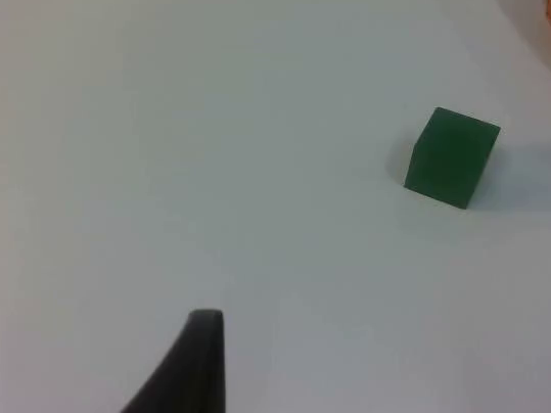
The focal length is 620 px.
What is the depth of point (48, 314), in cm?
43.9
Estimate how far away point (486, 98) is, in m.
0.562
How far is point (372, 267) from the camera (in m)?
0.455
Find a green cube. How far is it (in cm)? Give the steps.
Pixel: (454, 146)
Edges: (432, 197), (466, 116)
Size in the image = sqrt((466 - 432)^2 + (197 - 116)^2) = 88 px
True size: about 6.7 cm
Distance from the camera = focal length * true size / size in the image = 620 * 6.7 / 88 = 47.2 cm
